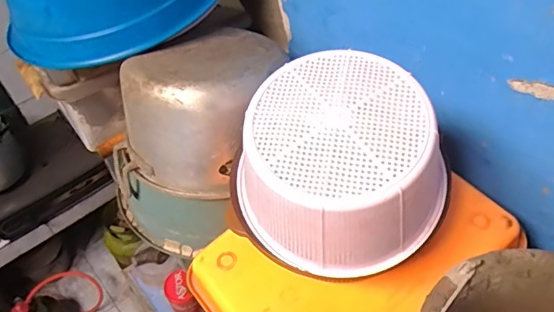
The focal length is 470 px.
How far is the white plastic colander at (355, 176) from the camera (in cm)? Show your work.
Endpoints: (341, 49), (341, 278)
True span ≈ 21.3 cm
Span in pixels = 278 - 49 = 229 px
Depth = focal length * true span / span in pixels = 470 * 21.3 / 229 = 43.7 cm
